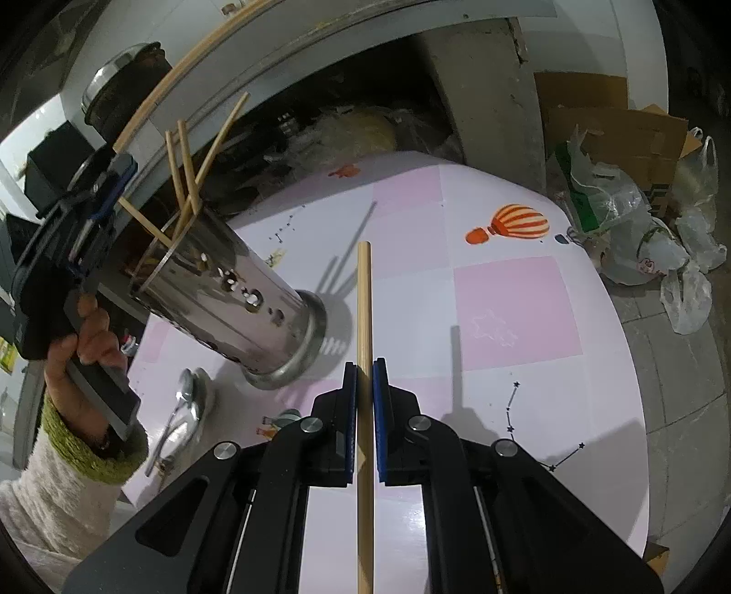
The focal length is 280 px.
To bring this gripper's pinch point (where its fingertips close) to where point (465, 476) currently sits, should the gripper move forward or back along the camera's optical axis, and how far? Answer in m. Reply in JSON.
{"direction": "back", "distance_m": 0.074}

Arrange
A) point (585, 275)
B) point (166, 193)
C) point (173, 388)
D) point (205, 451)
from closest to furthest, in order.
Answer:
point (585, 275) → point (205, 451) → point (173, 388) → point (166, 193)

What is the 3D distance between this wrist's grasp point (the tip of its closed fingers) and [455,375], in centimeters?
9.7

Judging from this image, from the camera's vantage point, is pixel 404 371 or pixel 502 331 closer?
pixel 502 331

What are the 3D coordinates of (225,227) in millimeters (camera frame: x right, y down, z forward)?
(-106, -58, 195)

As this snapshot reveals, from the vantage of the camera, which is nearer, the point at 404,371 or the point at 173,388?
the point at 404,371

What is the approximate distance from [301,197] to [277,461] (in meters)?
0.452

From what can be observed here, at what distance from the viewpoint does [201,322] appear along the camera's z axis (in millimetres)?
185

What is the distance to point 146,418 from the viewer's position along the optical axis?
34.0cm

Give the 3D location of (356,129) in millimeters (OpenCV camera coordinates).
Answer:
(-11, -311, 440)

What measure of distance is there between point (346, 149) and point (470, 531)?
20.22 inches

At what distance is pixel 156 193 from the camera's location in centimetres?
100.6

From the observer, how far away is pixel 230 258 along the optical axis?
0.627 ft

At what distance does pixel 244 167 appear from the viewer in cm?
77.6

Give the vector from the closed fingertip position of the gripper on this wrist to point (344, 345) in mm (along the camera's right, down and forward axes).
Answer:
(-17, 4, 126)

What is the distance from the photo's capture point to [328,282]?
31.2 centimetres

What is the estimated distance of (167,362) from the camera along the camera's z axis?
15.43 inches

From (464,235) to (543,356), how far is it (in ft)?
0.468

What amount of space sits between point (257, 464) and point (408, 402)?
0.181 ft

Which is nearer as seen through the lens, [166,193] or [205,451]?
[205,451]

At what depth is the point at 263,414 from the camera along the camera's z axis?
0.828 feet

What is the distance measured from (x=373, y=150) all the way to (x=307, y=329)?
1.157ft

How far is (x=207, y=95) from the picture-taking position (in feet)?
0.811

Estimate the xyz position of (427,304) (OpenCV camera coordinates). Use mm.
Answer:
(57, 2, 241)

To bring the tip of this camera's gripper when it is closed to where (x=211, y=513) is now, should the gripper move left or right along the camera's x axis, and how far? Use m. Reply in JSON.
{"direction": "left", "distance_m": 0.036}

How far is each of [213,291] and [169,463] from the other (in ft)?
0.924

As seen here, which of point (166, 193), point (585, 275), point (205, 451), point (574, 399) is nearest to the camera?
point (574, 399)
